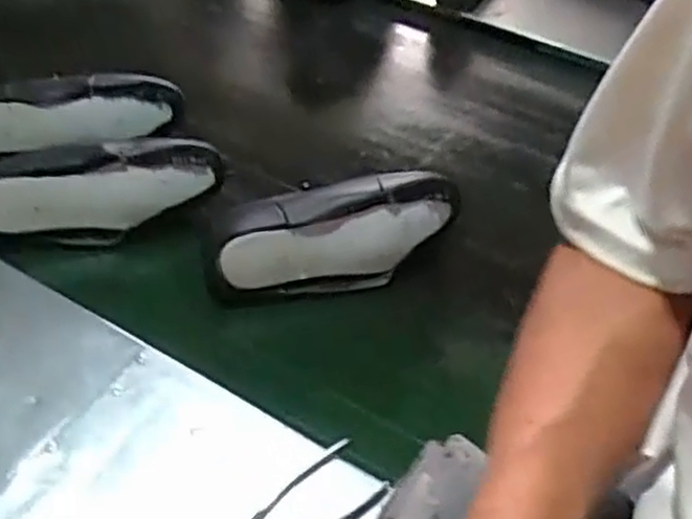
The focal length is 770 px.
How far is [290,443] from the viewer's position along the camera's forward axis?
0.658 meters

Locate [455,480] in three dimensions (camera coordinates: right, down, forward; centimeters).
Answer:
(7.8, 15.7, 54.7)

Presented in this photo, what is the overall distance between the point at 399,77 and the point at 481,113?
0.506 ft

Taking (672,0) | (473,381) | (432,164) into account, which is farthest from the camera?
(432,164)

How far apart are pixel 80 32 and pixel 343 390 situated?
0.889 meters

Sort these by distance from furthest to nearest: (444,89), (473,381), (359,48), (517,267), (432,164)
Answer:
(359,48)
(444,89)
(432,164)
(517,267)
(473,381)

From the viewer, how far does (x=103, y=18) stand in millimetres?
1233

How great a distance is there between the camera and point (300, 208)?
0.784 m

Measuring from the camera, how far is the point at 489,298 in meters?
0.816

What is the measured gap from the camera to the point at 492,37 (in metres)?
1.148

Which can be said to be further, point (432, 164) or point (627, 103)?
point (432, 164)

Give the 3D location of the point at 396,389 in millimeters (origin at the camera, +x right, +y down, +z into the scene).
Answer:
(48, 125, 739)

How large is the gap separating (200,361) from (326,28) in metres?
0.658

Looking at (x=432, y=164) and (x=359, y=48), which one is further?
(x=359, y=48)

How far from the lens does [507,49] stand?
3.752 ft

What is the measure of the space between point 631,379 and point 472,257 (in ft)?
1.657

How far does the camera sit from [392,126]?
3.418 ft

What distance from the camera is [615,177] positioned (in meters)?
0.385

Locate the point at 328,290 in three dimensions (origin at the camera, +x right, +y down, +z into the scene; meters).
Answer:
(-0.019, 0.033, 0.810)

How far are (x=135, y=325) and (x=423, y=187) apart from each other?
330mm

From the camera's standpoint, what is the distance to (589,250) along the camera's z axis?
388mm

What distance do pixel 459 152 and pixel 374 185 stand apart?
0.212 meters

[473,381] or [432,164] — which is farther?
[432,164]
